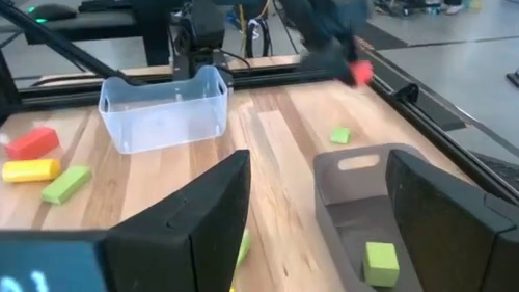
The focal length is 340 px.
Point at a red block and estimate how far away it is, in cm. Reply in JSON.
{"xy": [26, 149], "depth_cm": 49.2}
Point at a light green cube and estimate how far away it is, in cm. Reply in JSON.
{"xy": [339, 137], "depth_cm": 57.2}
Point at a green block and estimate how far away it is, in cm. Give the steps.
Position in the image: (381, 262)
Edges: (363, 264), (398, 264)
Apparent span = 398 - 363 = 35 px
True span ≈ 3.4 cm
Distance from the camera = focal length * true span / apparent span = 340 * 3.4 / 35 = 33.0 cm
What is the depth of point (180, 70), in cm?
72.8
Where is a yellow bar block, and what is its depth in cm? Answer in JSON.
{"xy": [21, 171], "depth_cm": 45.5}
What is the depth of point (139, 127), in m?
0.509
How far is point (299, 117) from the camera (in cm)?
63.9
